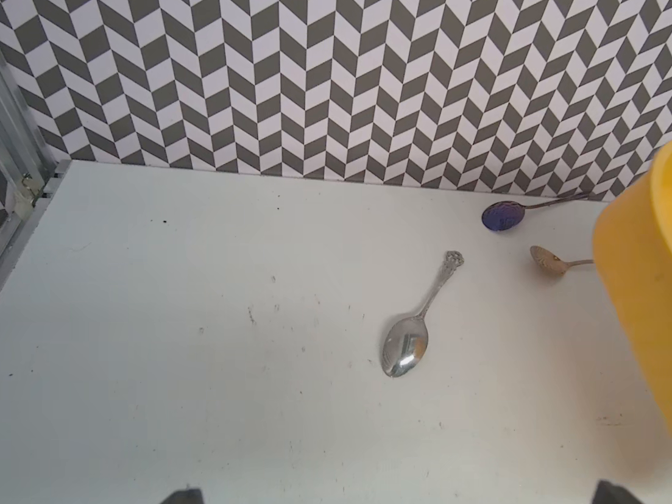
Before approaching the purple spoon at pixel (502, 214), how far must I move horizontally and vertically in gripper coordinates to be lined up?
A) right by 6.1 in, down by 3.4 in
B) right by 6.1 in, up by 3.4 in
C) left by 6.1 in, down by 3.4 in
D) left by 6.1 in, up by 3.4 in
A
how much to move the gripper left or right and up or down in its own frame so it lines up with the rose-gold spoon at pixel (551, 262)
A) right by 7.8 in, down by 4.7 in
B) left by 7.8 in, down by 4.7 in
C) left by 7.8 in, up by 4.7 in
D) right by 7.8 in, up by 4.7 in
A
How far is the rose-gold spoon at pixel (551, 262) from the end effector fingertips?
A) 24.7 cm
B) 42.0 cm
B
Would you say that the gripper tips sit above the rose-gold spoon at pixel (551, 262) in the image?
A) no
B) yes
A
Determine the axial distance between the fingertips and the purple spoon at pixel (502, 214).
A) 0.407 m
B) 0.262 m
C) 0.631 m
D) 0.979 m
A
